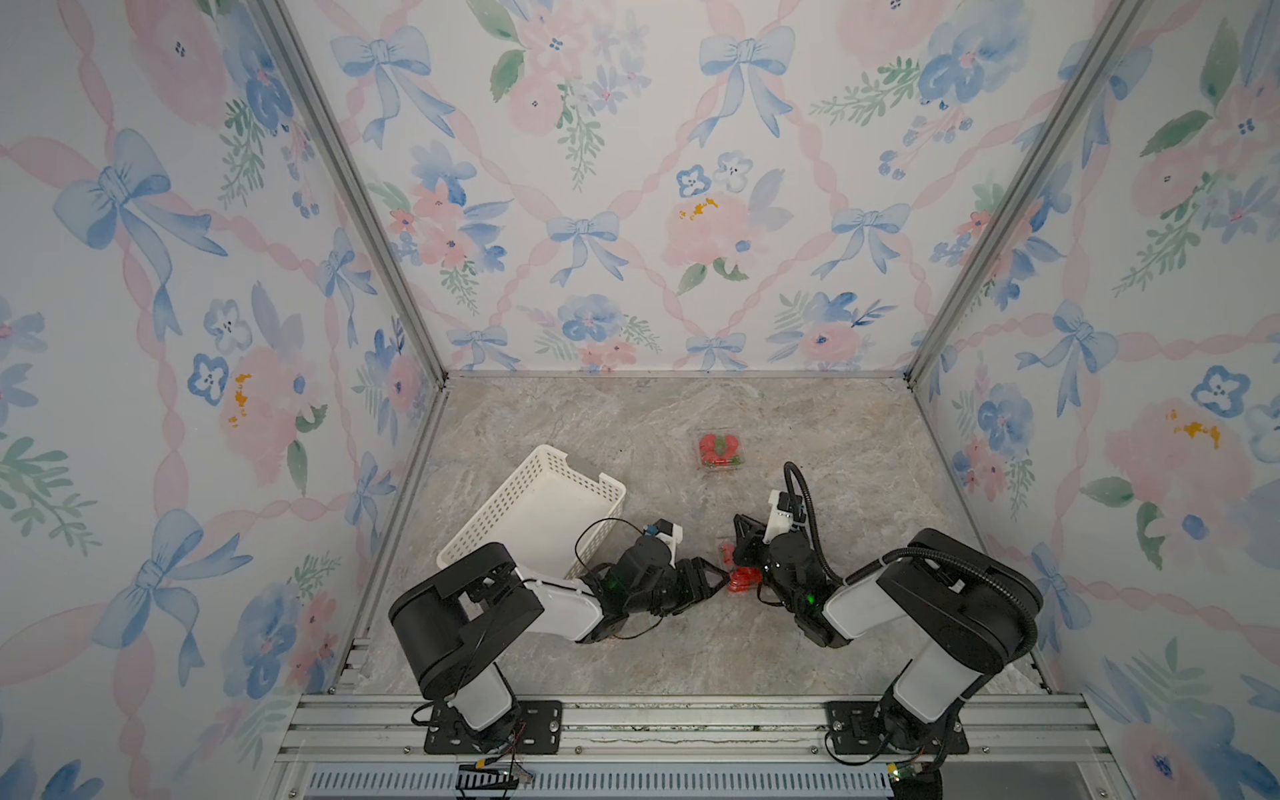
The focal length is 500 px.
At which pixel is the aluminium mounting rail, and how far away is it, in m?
(627, 750), 0.748 m
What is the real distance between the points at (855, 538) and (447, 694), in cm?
77.3
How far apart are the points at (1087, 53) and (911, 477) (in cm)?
74.5
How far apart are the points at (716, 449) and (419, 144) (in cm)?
78.6
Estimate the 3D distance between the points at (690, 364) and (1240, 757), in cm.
103.8
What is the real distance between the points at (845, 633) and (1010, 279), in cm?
75.7
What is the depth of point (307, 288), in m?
0.822
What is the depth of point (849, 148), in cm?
87.1
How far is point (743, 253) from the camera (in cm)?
102.2
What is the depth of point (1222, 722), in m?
0.589
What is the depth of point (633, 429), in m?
1.132
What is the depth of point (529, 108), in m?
0.816
